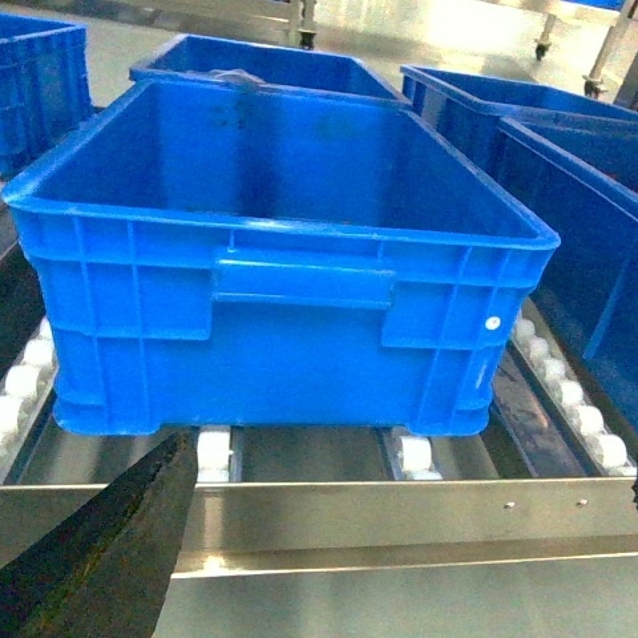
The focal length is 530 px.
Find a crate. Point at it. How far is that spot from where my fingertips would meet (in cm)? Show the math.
Where the fingertips would meet: at (395, 450), depth ≈ 10.1 cm
Crate: at (273, 251), depth ≈ 29.7 cm
Forward = object depth - fingertip depth = 29.7 - 10.1 = 19.6 cm
Right of the fingertips ≈ -5.0 cm
Down from the fingertips ≈ -6.7 cm
Total distance = sqrt(forward^2 + right^2 + down^2) = sqrt(19.6^2 + (-5.0)^2 + (-6.7)^2) = 21.3 cm
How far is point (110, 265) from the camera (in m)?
0.291
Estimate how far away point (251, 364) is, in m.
0.344
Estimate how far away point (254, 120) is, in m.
0.654
